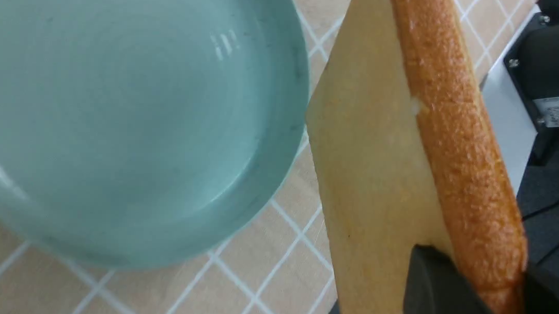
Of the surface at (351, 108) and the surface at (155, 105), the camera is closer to the surface at (351, 108).
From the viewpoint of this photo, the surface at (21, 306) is 7.9 inches away.
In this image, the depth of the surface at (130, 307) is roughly 8.9 inches.
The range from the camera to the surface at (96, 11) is 8.8 inches.
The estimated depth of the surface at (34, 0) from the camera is 8.2 inches.
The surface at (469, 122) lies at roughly 4.2 inches from the camera.
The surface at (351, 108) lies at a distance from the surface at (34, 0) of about 5.9 inches.
